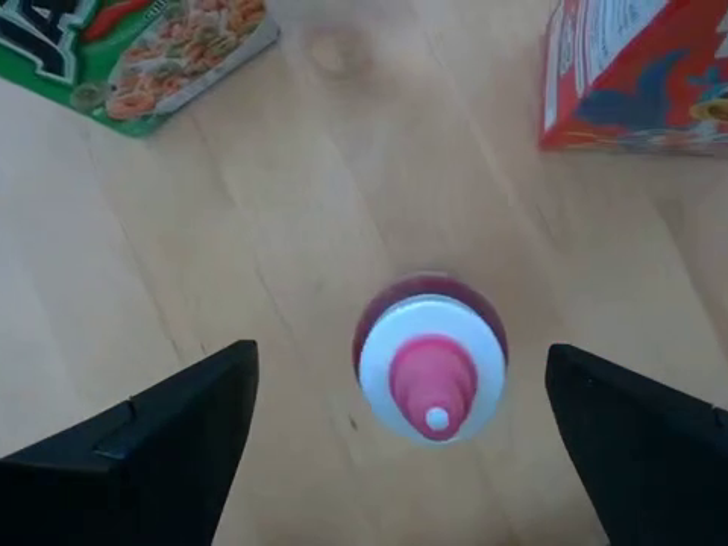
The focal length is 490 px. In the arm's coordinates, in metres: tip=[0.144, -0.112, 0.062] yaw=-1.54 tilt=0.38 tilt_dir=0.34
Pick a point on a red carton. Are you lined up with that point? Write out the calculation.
Red carton: at (681, 76)
Spot straight below the gripper: (400, 363)
Offset right in the picture ~ 0.060 m
Offset up in the picture ~ 0.061 m
Picture right, in the arm's axes = (cos(yaw), sin(yaw)) = (cos(-1.54), sin(-1.54)) = (0.031, -1.000)
Picture up, in the arm's axes = (-sin(yaw), cos(yaw)) = (1.000, 0.031)
Move = offset right * picture right + offset up * picture up = 0.060 * (0.031, -1.000) + 0.061 * (1.000, 0.031) = (0.063, -0.058) m
Goal = tip + move = (0.144, -0.112) + (0.063, -0.058) = (0.207, -0.170) m
Distance to move = sqrt(0.063**2 + (-0.058)**2) = 0.086 m
Lined up (within 0.02 m)? 0.086 >= 0.02, so no
